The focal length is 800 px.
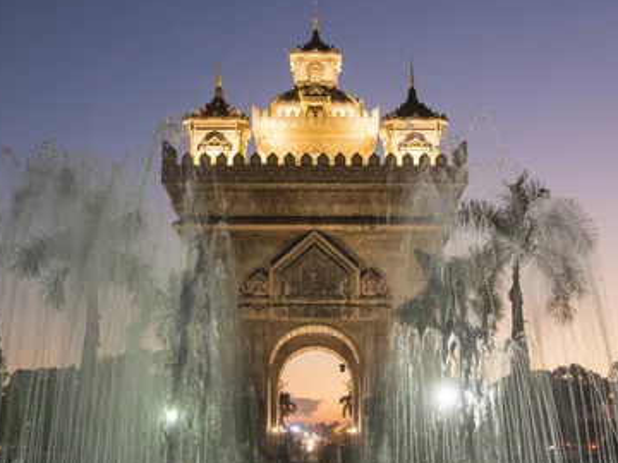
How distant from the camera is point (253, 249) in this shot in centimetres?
3115

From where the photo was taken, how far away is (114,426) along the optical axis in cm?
2708

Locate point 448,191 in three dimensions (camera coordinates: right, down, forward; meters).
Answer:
(5.68, -1.64, 32.45)

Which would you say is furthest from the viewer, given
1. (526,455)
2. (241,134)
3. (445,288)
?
(241,134)

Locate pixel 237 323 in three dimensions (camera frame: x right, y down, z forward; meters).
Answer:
(-2.66, 3.44, 29.98)

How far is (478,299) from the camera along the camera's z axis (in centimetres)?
2580

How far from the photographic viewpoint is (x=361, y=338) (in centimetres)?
2991

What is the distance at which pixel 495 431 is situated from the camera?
63.2 feet

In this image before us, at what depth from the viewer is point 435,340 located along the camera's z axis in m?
29.0

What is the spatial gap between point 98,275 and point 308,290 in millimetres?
9616

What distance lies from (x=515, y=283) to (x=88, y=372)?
1298 cm

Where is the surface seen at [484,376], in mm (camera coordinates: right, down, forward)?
(4585, 3780, 20750)

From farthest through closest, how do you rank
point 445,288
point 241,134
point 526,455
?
point 241,134 → point 526,455 → point 445,288

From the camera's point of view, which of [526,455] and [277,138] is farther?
[277,138]

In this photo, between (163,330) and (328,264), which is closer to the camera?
(163,330)

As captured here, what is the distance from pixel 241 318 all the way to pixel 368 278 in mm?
5038

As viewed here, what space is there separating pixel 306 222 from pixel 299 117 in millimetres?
7128

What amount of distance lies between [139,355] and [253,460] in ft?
26.5

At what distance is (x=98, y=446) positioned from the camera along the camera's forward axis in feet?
84.0

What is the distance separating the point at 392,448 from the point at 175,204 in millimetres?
13213

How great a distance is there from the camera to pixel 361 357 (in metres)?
29.7

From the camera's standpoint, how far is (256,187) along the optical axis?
104 ft

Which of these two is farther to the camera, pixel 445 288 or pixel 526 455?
pixel 526 455
